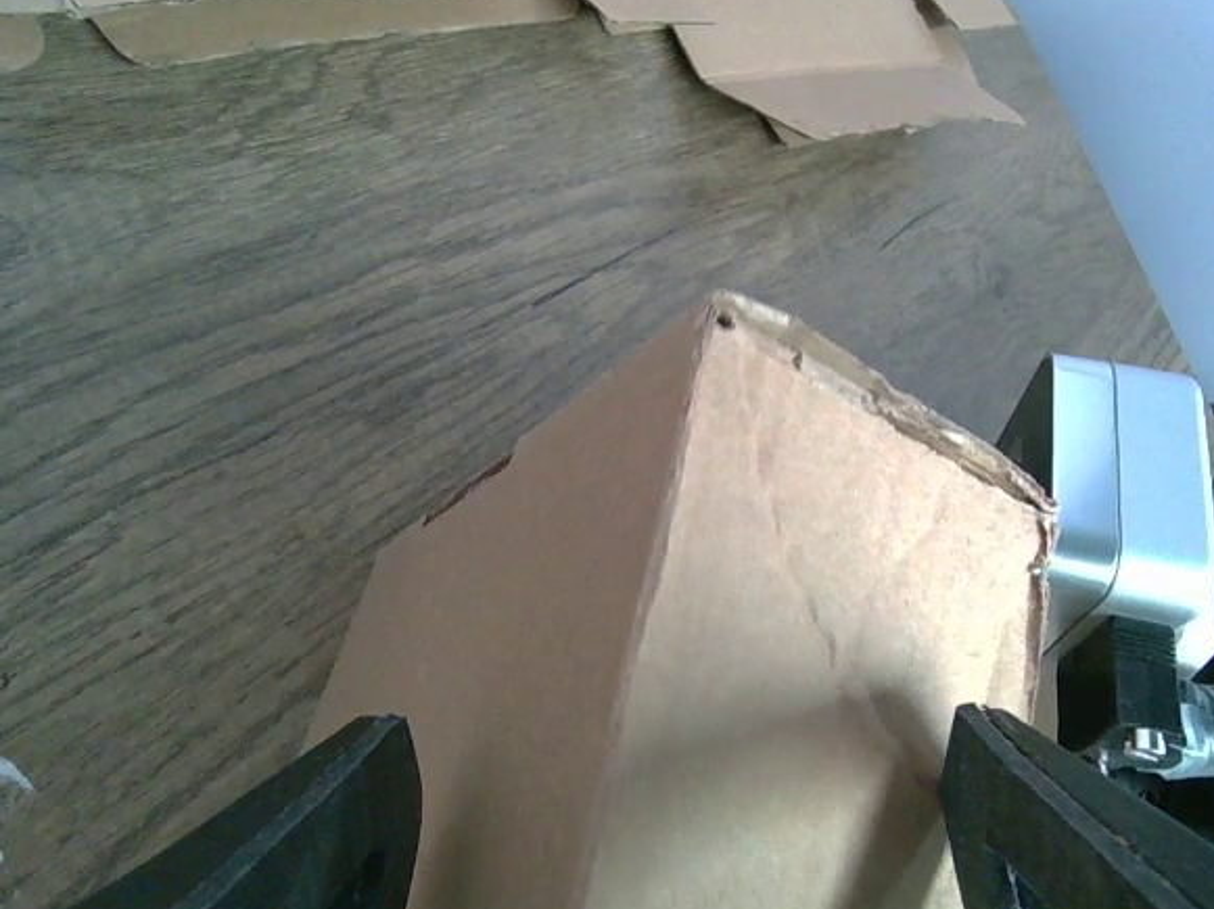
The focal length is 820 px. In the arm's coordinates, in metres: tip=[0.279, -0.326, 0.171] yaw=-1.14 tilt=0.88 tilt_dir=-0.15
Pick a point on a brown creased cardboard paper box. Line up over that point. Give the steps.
Brown creased cardboard paper box: at (680, 648)
Going straight down, the gripper lands at: (360, 719)
Error right in the image ≈ -0.009 m (as if seen from straight overhead; perspective puts the point's pixel right of the landing spot)
Error up in the image ≈ 0.012 m
Image right, in the arm's axes = (cos(yaw), sin(yaw)) = (cos(-1.14), sin(-1.14)) = (0.418, -0.909)
Image up, in the arm's axes = (-sin(yaw), cos(yaw)) = (0.909, 0.418)
Move = error right × image right + error up × image up = -0.009 × (0.418, -0.909) + 0.012 × (0.909, 0.418) = (0.007, 0.013) m
New position = tip + move = (0.279, -0.326) + (0.007, 0.013) = (0.286, -0.313) m
Distance to move = √(0.007² + 0.013²) = 0.015 m
Lined up before the move (within 0.02 m)? 0.015 < 0.02, so yes
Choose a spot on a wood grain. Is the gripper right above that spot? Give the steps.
Wood grain: at (308, 276)
Going straight down, the gripper lands at: (360, 719)
Error right in the image ≈ -0.027 m
Error up in the image ≈ 0.127 m
Image right, in the arm's axes = (cos(yaw), sin(yaw)) = (cos(-1.14), sin(-1.14)) = (0.418, -0.909)
Image up, in the arm's axes = (-sin(yaw), cos(yaw)) = (0.909, 0.418)
Move = error right × image right + error up × image up = -0.027 × (0.418, -0.909) + 0.127 × (0.909, 0.418) = (0.104, 0.078) m
New position = tip + move = (0.279, -0.326) + (0.104, 0.078) = (0.383, -0.248) m
Distance to move = √(0.104² + 0.078²) = 0.130 m
Lined up (within 0.02 m)? 0.130 ≥ 0.02, so no
